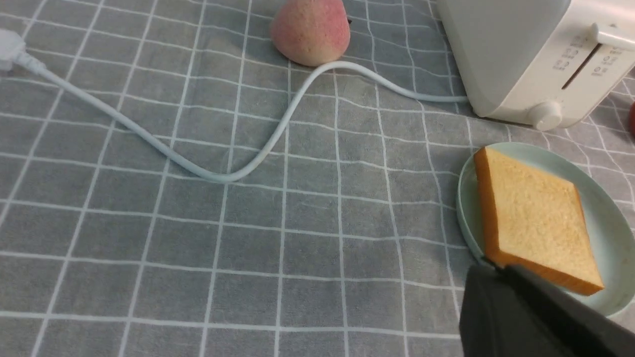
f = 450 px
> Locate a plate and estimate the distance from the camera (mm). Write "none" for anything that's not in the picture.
[610, 233], 420 mm
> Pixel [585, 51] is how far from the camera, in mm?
408 mm.
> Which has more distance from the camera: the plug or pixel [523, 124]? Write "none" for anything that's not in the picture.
Pixel [523, 124].
